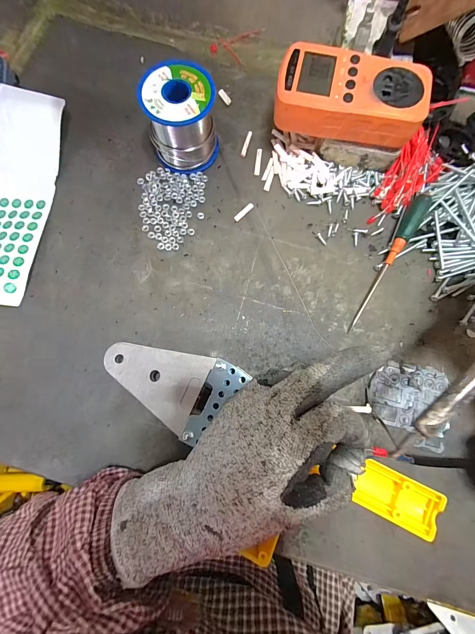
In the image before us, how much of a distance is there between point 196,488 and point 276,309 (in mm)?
162

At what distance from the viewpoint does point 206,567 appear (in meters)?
0.310

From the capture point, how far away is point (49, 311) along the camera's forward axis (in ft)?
0.886

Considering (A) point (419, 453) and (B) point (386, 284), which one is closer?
(A) point (419, 453)

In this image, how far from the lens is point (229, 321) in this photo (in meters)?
0.272

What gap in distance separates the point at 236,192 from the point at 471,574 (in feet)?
1.282

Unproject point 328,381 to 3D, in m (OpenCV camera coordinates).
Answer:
(0.051, 0.037, 0.164)

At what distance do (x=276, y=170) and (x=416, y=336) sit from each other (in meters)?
0.213

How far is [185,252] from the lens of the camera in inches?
11.23

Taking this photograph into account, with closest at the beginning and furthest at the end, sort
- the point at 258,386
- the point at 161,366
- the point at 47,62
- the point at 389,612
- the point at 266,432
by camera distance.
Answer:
the point at 266,432 → the point at 258,386 → the point at 161,366 → the point at 47,62 → the point at 389,612

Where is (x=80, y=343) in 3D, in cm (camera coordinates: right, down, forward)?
(-14.4, 2.4, 26.5)

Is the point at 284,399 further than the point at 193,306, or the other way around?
the point at 193,306

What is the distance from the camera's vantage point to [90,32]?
33.7 cm

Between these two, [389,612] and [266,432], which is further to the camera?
[389,612]

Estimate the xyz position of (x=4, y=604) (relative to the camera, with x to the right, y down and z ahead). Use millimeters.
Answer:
(-145, 178, 179)

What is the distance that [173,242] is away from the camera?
28.5 cm

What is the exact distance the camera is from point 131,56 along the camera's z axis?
33.0 centimetres

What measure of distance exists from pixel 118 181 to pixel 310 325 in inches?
9.60

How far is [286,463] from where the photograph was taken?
0.145 metres

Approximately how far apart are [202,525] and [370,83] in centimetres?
35.0

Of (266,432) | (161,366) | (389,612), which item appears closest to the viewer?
(266,432)

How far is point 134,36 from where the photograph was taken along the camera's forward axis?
336 millimetres

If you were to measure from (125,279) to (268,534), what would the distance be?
234 mm
